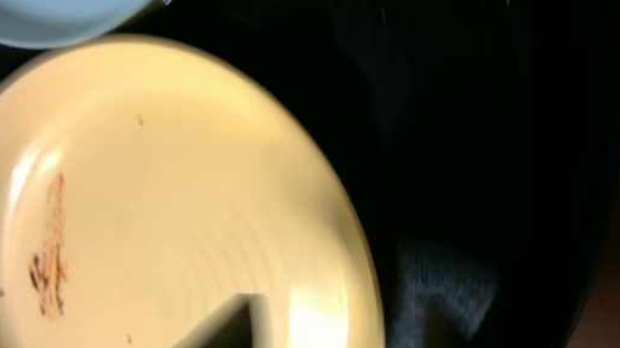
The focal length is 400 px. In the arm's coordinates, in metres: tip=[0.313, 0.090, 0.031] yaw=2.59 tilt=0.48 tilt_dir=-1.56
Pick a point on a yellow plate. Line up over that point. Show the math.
Yellow plate: pixel (168, 211)
Where the gripper would land: (357, 296)
Error right in the picture ≈ -0.070 m
Error up in the picture ≈ 0.024 m
Picture right, in the arm's axes = (cos(yaw), sin(yaw)) = (cos(2.59), sin(2.59)) = (-0.852, 0.524)
Picture up, in the arm's axes = (-sin(yaw), cos(yaw)) = (-0.524, -0.852)
Move = error right * picture right + error up * picture up = -0.070 * (-0.852, 0.524) + 0.024 * (-0.524, -0.852) = (0.047, -0.057) m
Goal = tip + move = (0.313, 0.090) + (0.047, -0.057) = (0.360, 0.033) m
Distance to move = sqrt(0.047^2 + (-0.057)^2) = 0.074 m
Lined up to begin with (within 0.02 m)? 0.074 >= 0.02, so no
